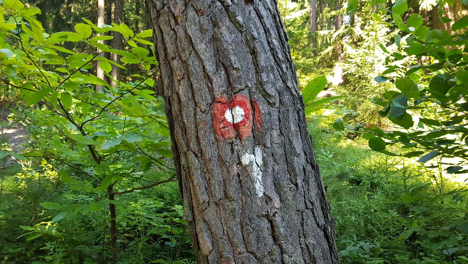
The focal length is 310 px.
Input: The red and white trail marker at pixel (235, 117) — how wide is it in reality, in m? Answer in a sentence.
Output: Width-wise, the red and white trail marker at pixel (235, 117) comes in at 0.099 m.
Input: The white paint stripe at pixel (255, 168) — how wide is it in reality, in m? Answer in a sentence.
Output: Width-wise, the white paint stripe at pixel (255, 168) comes in at 0.038 m.
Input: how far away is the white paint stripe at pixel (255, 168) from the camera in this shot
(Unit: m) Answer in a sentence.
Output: The white paint stripe at pixel (255, 168) lies at roughly 0.643 m from the camera.
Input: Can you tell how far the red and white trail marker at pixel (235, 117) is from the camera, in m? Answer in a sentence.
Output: In camera coordinates, the red and white trail marker at pixel (235, 117) has a depth of 0.654 m.
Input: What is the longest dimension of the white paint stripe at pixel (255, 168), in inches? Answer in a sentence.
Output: The span of the white paint stripe at pixel (255, 168) along its longest direction is 4.1 in.
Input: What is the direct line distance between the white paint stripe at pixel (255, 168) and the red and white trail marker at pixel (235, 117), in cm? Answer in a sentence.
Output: In the real scene, the white paint stripe at pixel (255, 168) and the red and white trail marker at pixel (235, 117) are separated by 11.5 cm, point to point.
